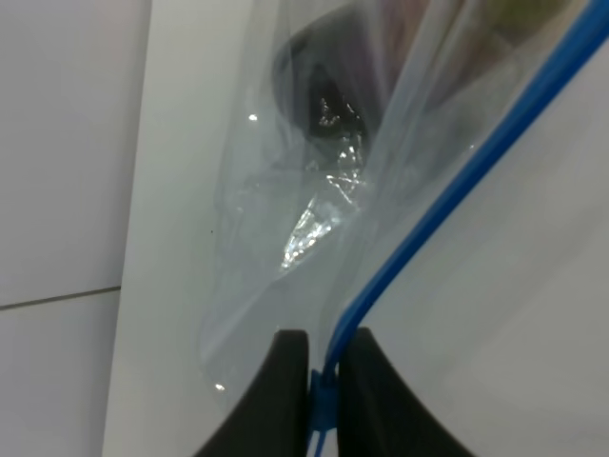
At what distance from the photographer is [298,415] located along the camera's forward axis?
0.092 m

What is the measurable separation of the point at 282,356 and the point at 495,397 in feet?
0.361

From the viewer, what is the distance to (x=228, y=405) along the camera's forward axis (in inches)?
10.17

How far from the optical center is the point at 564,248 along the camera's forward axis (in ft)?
0.574

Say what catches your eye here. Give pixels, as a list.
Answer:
- blue strip [428,219]

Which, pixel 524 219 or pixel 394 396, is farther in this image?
pixel 524 219

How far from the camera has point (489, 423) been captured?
191 millimetres

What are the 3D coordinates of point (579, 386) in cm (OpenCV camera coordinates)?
(8.1, 4.6, 17.4)

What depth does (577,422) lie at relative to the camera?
0.576 feet

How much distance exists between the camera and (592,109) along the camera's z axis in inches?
6.69

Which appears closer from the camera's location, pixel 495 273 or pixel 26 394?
pixel 495 273

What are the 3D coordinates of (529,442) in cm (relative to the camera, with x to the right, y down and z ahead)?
(6.9, 6.6, 18.4)

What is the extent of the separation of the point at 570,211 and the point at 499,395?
0.207 ft

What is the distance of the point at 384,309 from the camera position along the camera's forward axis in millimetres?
212

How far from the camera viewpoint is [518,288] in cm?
18.3

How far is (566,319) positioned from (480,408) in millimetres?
42

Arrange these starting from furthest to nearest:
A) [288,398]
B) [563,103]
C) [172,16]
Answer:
[172,16]
[563,103]
[288,398]

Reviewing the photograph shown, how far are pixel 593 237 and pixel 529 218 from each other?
1.9cm
